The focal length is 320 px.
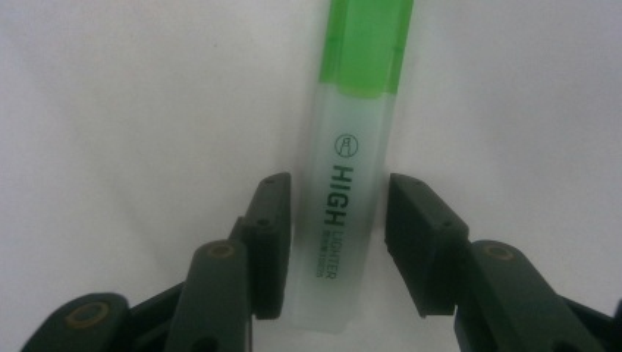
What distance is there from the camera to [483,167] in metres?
0.121

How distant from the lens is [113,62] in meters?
0.114

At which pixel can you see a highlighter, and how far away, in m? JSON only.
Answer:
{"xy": [351, 160], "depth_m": 0.091}

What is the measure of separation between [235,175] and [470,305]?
0.289 ft

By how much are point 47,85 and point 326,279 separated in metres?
0.121

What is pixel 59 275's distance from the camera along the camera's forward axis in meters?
0.130

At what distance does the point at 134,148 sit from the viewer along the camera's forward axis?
0.393 ft

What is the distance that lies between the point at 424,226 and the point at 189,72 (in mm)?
94

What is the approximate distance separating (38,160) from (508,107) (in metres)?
0.177

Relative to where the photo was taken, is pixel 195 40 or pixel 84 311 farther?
pixel 195 40

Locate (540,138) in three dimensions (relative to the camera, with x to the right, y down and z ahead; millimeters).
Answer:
(86, -14, 118)

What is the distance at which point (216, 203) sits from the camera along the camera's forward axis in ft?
0.408

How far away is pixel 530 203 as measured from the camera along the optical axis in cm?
12.3

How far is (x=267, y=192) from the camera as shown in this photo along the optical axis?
0.285 ft

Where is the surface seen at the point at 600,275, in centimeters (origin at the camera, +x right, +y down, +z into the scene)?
(11.8, 4.0, 12.9)

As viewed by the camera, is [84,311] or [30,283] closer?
[84,311]

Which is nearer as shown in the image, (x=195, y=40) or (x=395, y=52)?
(x=395, y=52)

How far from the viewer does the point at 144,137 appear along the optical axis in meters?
0.119
